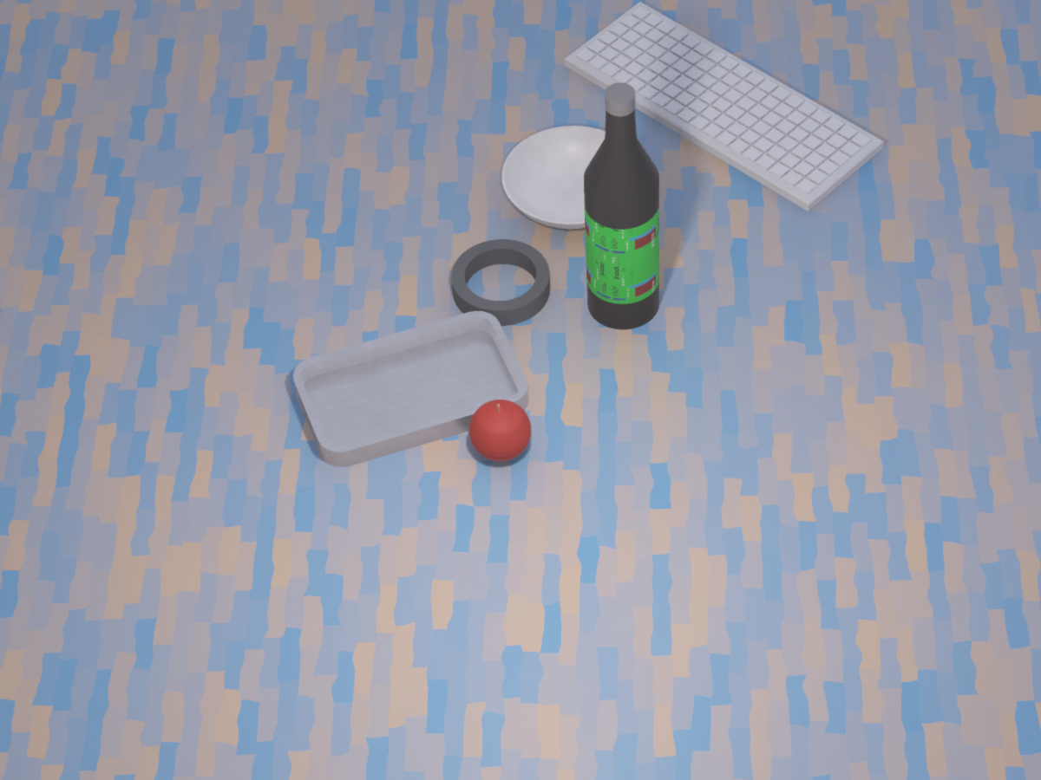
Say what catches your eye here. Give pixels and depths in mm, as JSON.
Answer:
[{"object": "tray", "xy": [407, 387], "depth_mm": 2854}, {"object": "bowl", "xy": [552, 174], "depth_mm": 3048}]

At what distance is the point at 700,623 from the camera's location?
2.647 m

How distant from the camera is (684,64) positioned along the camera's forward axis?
3.138 metres

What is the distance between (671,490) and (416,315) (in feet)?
1.174

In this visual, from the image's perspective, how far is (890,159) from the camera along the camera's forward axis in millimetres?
3049

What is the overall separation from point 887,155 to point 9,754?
1164mm

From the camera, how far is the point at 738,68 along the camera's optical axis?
3.130 metres

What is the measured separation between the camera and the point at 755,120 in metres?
3.074

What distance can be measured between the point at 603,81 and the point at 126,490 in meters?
0.751

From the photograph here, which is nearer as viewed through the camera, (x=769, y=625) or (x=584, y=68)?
(x=769, y=625)

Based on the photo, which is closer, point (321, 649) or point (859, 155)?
point (321, 649)

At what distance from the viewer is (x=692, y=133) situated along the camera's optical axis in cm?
306.9

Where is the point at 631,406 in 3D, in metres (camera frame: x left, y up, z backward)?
(-0.114, -0.017, -2.829)

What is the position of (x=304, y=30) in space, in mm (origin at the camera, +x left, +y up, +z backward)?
(251, 418, -3227)

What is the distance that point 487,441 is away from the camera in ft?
9.025

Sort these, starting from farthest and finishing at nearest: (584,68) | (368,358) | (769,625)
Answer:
(584,68) > (368,358) > (769,625)

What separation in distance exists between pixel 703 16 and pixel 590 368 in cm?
55.9

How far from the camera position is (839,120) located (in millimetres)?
3073
